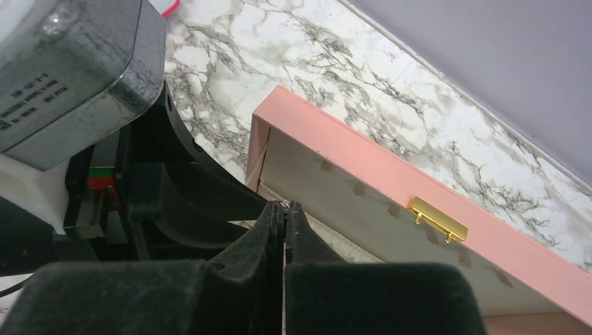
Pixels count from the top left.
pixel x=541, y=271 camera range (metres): 0.155
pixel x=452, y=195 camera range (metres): 0.165
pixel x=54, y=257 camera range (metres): 0.116
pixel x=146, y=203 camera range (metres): 0.104
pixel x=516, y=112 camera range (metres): 0.459
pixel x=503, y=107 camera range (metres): 0.469
